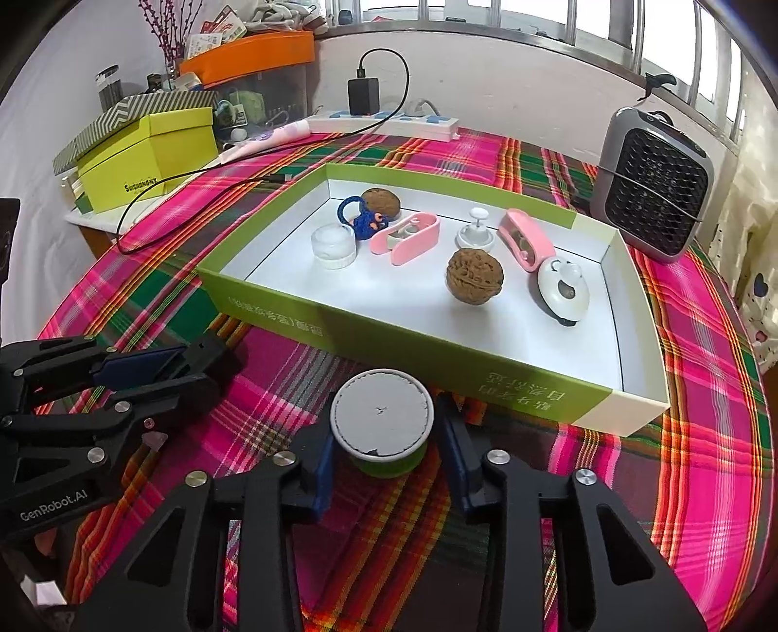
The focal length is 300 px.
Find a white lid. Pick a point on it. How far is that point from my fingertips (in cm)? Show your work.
Where the fingertips would meet: pixel (389, 408), depth ~ 12.9 cm
White lid: pixel (382, 413), depth ~ 9.4 cm
Ahead = object depth - fingertip depth = 9.4 - 12.9 = -3.5 cm
Right of the fingertips ~ -0.3 cm
Down from the fingertips ~ -0.8 cm
Straight-line distance = sqrt(ahead**2 + right**2 + down**2) = sqrt((-3.5)**2 + (-0.3)**2 + (-0.8)**2) = 3.6 cm
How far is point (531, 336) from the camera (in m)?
0.149
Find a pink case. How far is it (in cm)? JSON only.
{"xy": [539, 249], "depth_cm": 16.6}
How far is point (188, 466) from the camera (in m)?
0.106
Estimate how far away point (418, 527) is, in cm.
9.5
